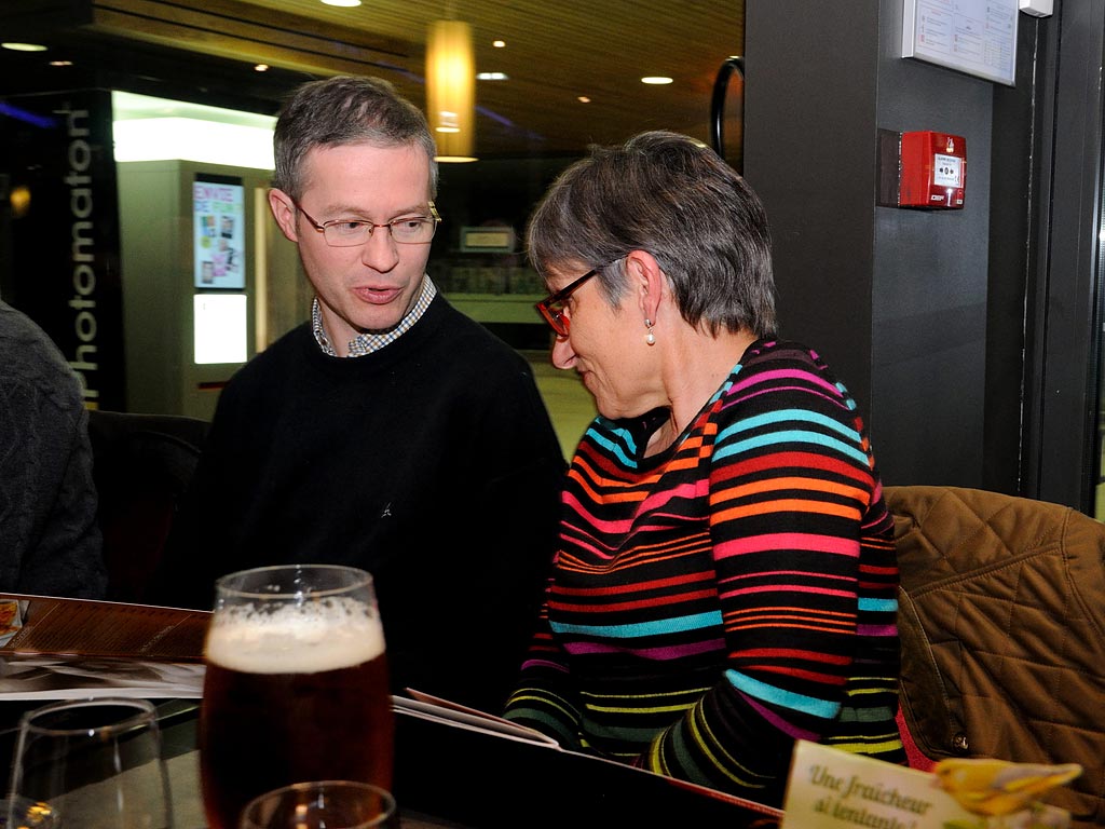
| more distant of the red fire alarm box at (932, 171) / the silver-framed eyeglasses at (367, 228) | The red fire alarm box. |
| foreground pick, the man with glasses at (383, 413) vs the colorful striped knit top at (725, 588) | The colorful striped knit top. |
